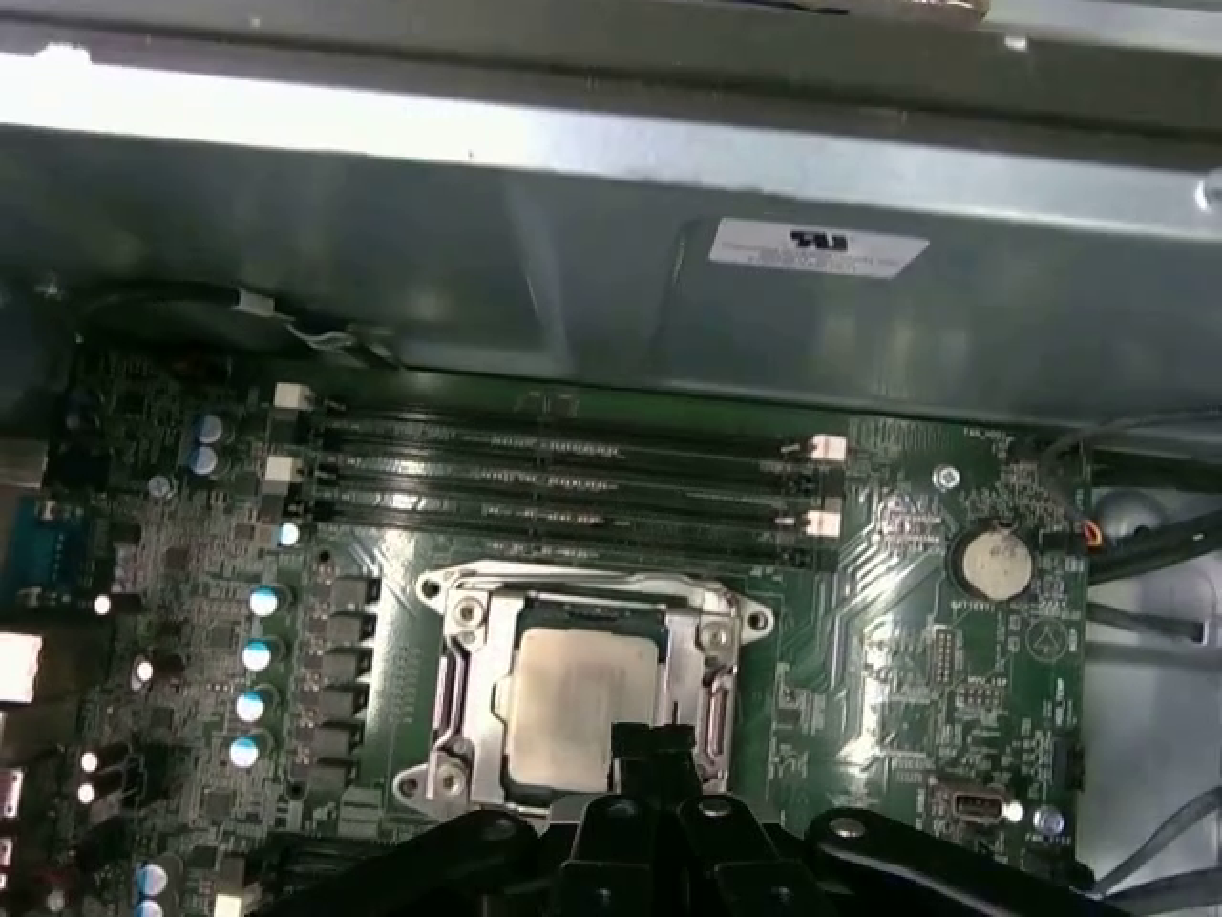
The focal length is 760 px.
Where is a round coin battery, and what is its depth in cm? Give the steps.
Position in the image: (995, 558)
Edge pixels: (962, 533), (1023, 593)
Size in the image = √((1023 - 962)² + (593 - 533)²) = 86 px
True size ≈ 2.3 cm
Depth = focal length · true size / size in the image = 760 · 2.3 / 86 = 20.3 cm
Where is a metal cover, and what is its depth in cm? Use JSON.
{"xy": [722, 698], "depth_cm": 21.0}
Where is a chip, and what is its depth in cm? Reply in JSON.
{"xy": [583, 679], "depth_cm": 20.7}
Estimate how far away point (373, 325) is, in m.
0.197
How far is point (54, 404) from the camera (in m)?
0.209
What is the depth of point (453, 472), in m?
0.219
